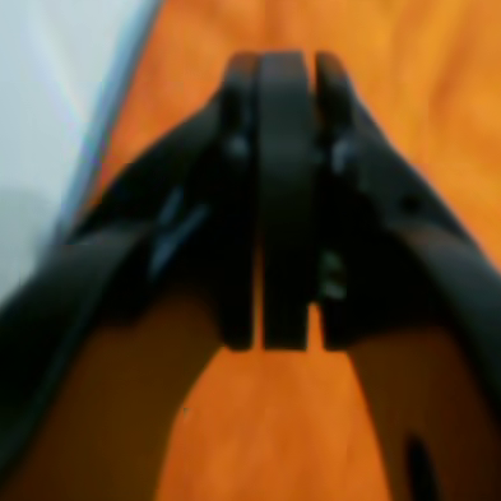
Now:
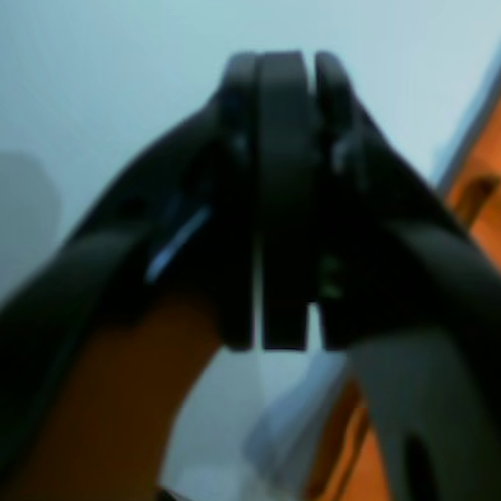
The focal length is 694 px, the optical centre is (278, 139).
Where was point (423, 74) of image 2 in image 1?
out of view
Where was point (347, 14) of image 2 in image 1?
out of view
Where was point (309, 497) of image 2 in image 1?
out of view
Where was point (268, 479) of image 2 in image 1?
out of view
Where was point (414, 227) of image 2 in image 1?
on the gripper
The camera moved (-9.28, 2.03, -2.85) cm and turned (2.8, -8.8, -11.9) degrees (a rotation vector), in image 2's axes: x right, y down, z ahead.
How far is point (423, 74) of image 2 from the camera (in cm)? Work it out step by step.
In image 1: out of view, so can't triangulate
Estimated depth ~ 22.4 cm
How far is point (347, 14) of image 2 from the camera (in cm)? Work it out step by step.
In image 1: out of view, so can't triangulate
Estimated depth ~ 22.2 cm
